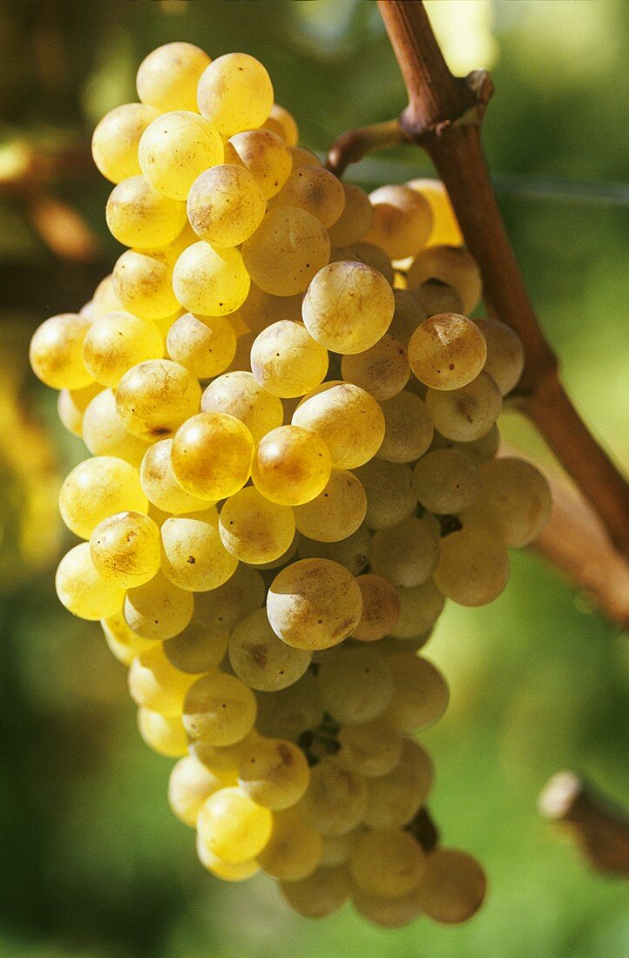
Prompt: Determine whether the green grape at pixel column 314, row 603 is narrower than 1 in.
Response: yes

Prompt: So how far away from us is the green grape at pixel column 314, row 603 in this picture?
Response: 8.7 in

